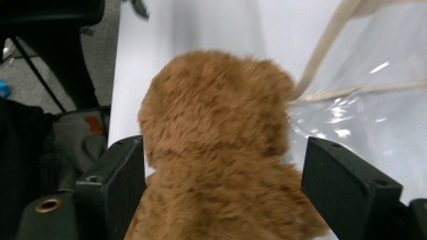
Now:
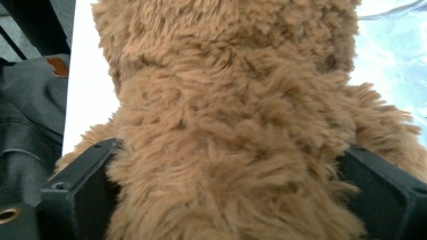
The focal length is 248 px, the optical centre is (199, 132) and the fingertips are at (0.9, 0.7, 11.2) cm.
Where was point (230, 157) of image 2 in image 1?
[212, 205]
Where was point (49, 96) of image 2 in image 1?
[85, 149]
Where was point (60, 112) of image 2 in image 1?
[92, 161]
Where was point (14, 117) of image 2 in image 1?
[62, 164]
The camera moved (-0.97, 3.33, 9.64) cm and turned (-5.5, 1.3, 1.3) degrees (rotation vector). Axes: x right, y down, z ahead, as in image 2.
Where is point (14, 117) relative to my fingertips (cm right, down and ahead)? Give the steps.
Match in image 1: (62, 164)
Lens distortion: small
With the camera's turn undone = (62, 164) rotated by (5.5, -1.3, -1.3) degrees = (56, 143)
Shift in x = 56 - 14 = 42 px
Pixels from centre = 56 - 199 = -143 px
Depth = (focal length * move right - pixels from centre * move ahead) / shift = (248 * (-0.97) - (-143) * 9.64) / 42 = (-240.56 - (-1378.52)) / 42 = 1137.96 / 42 = 27.1 cm
Right of the camera ≈ -20.5 cm
Down from the camera ≈ -1.7 cm
Offset = (right, down, depth) - fingertips = (-20.5, -1.7, 27.1) - (0.9, 0.7, 11.2) = (-21.4, -2.4, 15.9) cm
Would the fingertips close on that exact spot? no
